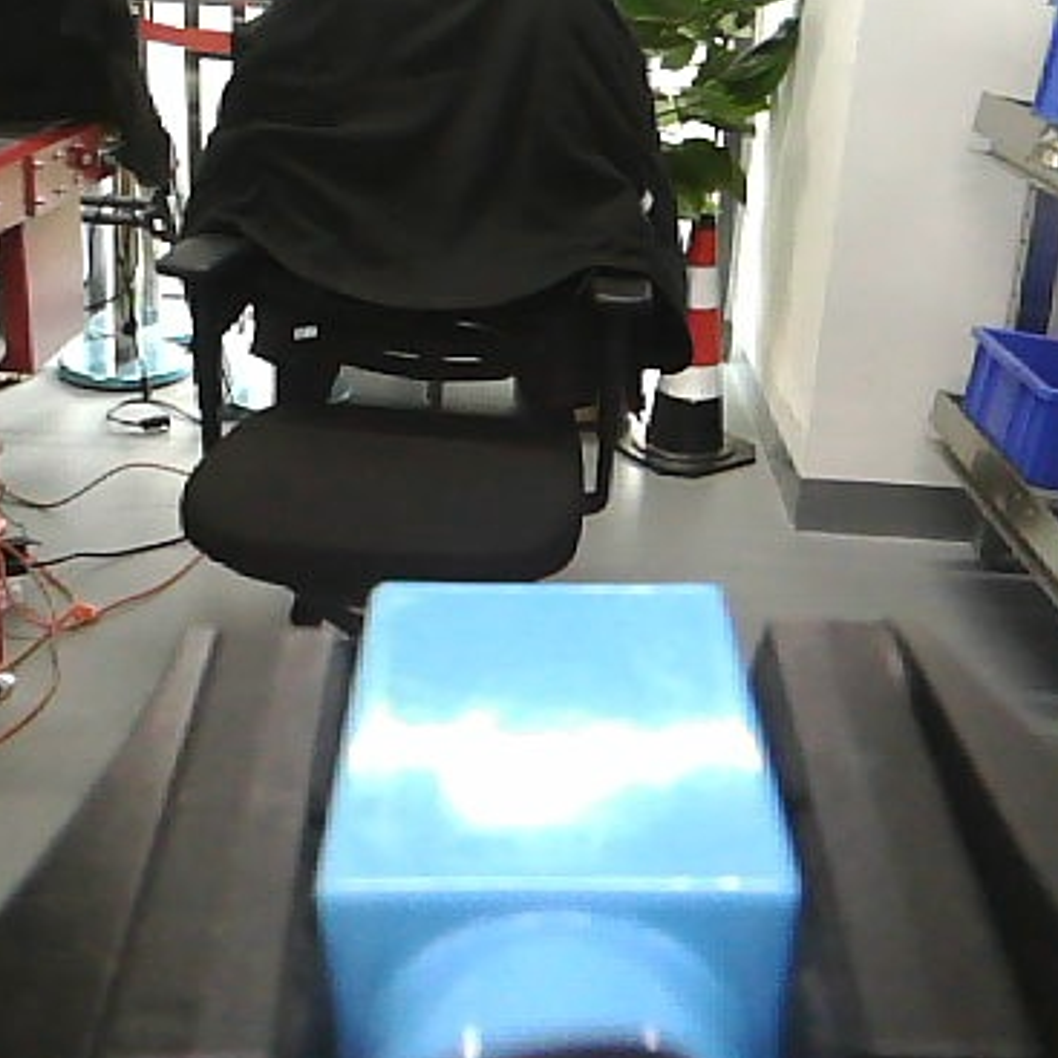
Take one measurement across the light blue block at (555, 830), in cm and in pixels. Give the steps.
Actual size ≈ 2.7 cm
Opposite edges: (324, 830), (791, 830)
Apparent size = 791 - 324 = 467 px
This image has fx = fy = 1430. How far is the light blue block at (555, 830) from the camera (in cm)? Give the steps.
Depth = focal length * actual size / apparent size = 1430 * 2.7 / 467 = 8.3 cm
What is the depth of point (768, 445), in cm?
298.4
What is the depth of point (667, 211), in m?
1.982
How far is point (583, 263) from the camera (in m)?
1.877
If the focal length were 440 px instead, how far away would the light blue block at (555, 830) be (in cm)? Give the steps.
Depth = focal length * actual size / apparent size = 440 * 2.7 / 467 = 2.5 cm
